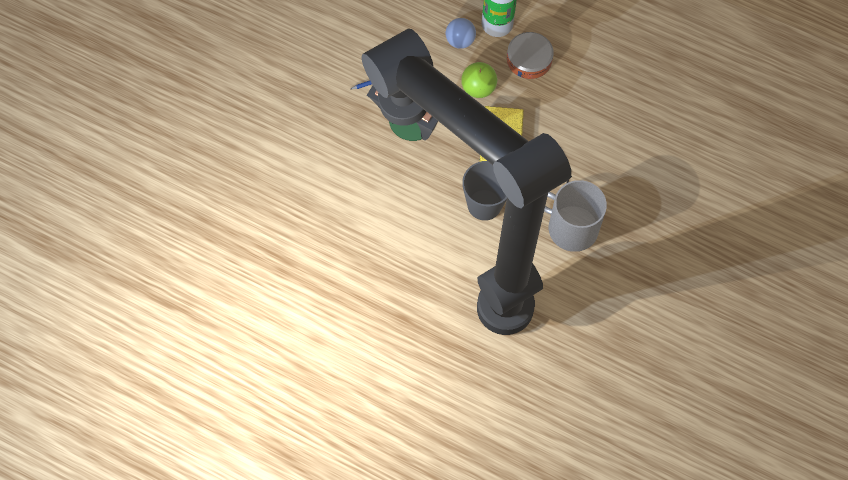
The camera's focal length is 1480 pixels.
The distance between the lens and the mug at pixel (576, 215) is 2.6 metres.
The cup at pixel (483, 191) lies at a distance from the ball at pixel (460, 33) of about 0.3 metres.
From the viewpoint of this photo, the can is 2.7 metres away.
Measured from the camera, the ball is 2.7 metres away.
